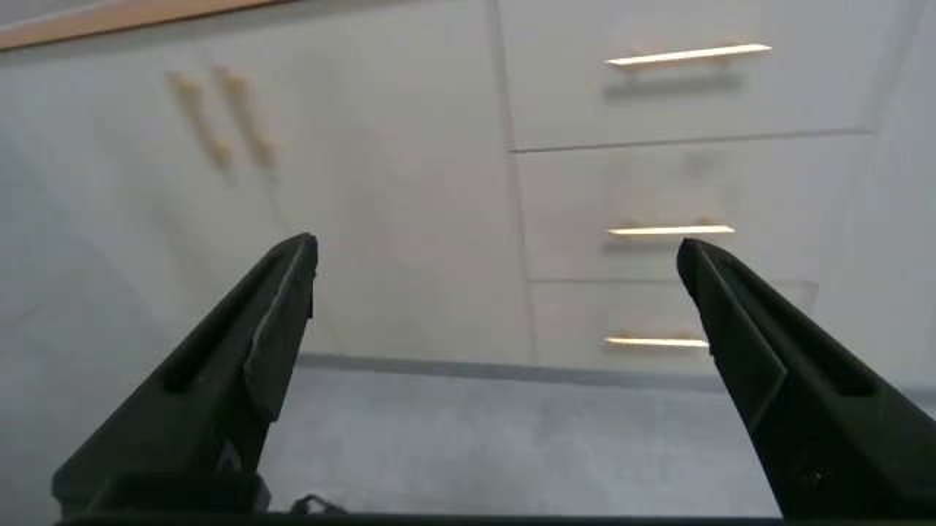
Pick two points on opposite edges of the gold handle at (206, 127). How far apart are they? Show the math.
Real span ≈ 15.2 cm
Edge pixels: (178, 72), (226, 167)
Span in pixels = sqrt((226 - 178)^2 + (167 - 72)^2) = 106 px
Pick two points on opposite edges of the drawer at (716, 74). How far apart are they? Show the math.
Real span ≈ 43.3 cm
Edge pixels: (508, 74), (894, 74)
Span in pixels = 894 - 508 = 386 px
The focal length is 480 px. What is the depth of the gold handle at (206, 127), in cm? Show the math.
Distance from the camera = focal length * real span / span in pixels = 480 * 15.2 / 106 = 68.8 cm
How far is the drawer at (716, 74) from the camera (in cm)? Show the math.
Distance from the camera = focal length * real span / span in pixels = 480 * 43.3 / 386 = 53.8 cm
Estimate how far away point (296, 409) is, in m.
1.033
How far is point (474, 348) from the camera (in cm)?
96.5
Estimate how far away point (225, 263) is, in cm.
92.9
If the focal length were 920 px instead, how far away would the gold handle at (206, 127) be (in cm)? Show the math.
Distance from the camera = focal length * real span / span in pixels = 920 * 15.2 / 106 = 131.9 cm
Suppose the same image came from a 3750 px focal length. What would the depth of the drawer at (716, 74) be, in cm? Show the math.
Distance from the camera = focal length * real span / span in pixels = 3750 * 43.3 / 386 = 420.7 cm
